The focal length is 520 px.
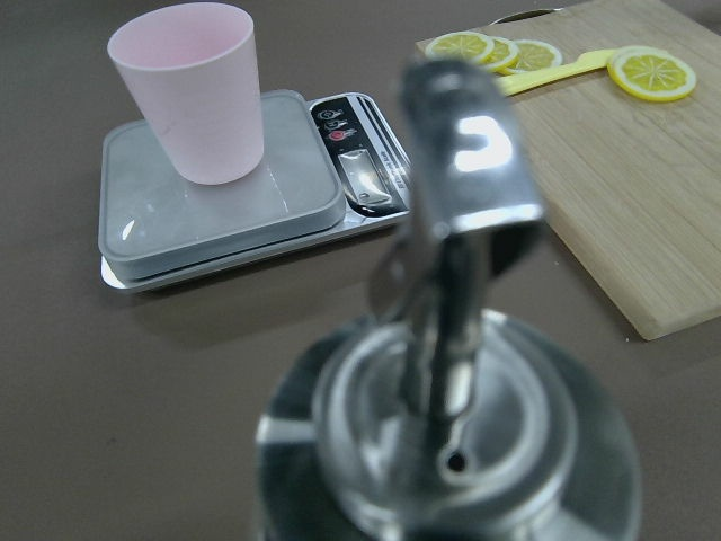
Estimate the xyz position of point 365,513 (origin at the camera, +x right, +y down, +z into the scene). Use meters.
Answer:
(0.001, 0.057, 0.122)

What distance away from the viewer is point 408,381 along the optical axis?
0.132 meters

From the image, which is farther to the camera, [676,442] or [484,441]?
[676,442]

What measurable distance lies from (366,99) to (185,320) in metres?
0.219

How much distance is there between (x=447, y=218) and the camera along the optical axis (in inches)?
3.61

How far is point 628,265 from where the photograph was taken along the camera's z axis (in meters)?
0.288

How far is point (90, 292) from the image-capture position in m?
0.324

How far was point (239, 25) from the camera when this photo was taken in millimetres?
290

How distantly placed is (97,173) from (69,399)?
19.9 cm

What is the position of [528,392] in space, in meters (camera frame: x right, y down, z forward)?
(0.045, 0.033, 0.140)

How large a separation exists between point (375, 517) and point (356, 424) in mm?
22

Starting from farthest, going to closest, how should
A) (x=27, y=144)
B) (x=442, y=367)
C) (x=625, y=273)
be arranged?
1. (x=27, y=144)
2. (x=625, y=273)
3. (x=442, y=367)

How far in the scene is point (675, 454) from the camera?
23.6cm

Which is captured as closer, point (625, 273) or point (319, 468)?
point (319, 468)

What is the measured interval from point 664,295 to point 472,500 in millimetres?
205

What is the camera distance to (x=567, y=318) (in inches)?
11.29

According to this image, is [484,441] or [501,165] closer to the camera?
[501,165]

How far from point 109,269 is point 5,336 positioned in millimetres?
76

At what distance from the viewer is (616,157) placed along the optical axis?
13.67 inches

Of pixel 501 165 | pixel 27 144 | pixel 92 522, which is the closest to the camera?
pixel 501 165

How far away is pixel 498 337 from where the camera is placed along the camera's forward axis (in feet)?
0.479

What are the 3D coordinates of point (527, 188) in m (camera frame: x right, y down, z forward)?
(0.031, -0.015, 0.097)

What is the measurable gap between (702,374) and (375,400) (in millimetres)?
209
